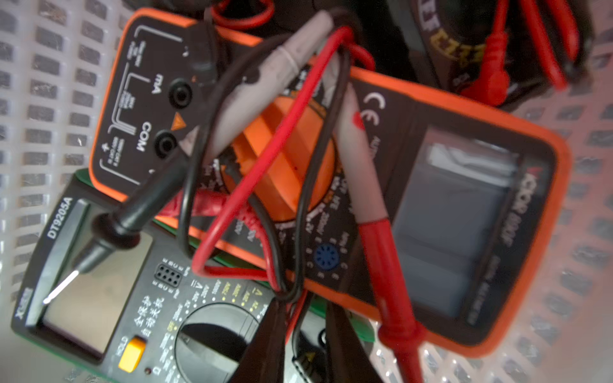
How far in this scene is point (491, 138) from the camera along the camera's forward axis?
0.226 feet

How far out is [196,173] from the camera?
6.6 cm

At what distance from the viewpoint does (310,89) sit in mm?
67

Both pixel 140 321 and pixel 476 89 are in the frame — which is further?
pixel 140 321

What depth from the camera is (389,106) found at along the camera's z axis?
0.245 feet

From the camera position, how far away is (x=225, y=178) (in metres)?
0.08

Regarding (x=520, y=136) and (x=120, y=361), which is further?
(x=120, y=361)

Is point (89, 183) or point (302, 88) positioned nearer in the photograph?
point (302, 88)

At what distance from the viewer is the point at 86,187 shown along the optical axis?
0.10 metres

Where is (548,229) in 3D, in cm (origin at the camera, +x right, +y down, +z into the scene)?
(7.5, 1.2, 6.5)

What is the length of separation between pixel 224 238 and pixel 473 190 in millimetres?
91

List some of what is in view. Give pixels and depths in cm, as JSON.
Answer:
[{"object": "orange multimeter", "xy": [457, 215], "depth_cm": 7.1}, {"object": "green-edged multimeter", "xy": [99, 297], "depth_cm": 10.7}, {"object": "test leads", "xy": [385, 258], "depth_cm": 6.4}]

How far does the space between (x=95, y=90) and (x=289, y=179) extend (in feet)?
0.38

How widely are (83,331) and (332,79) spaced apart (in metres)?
0.17

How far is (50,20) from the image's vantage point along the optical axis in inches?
3.54

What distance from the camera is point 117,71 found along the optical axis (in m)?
0.09

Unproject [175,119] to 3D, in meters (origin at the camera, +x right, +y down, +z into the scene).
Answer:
(-0.055, -0.027, 0.092)

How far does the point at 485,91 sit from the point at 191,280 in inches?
5.77
